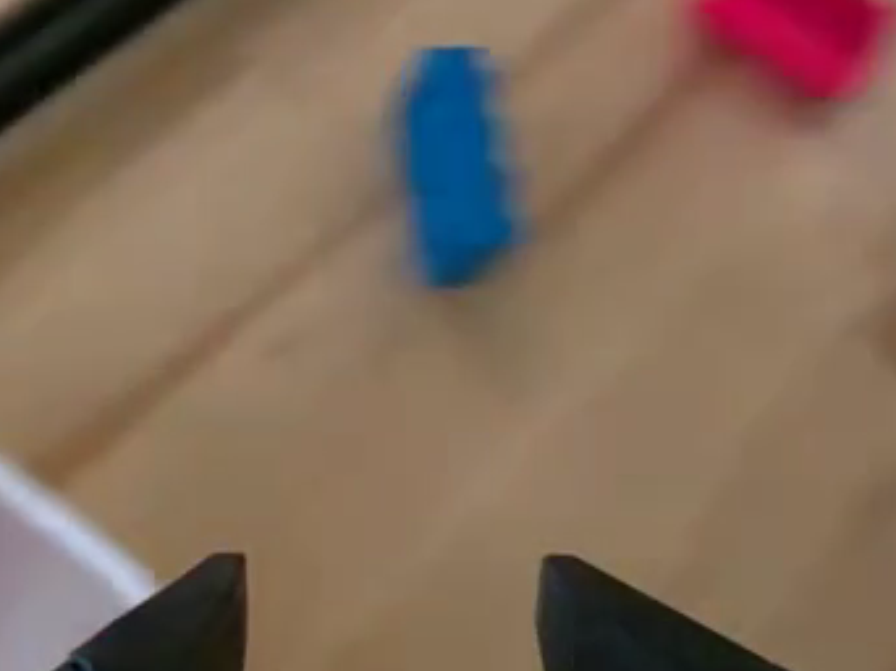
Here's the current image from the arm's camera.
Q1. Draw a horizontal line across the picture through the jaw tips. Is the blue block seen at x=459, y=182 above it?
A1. Yes

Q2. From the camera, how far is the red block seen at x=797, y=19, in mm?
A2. 290mm

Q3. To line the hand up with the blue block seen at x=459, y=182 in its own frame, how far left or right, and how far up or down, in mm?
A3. Right by 28mm, up by 45mm

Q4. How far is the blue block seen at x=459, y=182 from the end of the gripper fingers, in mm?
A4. 170mm

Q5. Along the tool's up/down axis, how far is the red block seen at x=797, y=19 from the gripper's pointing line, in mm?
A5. Up by 96mm

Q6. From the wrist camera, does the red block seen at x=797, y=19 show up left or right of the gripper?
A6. Right

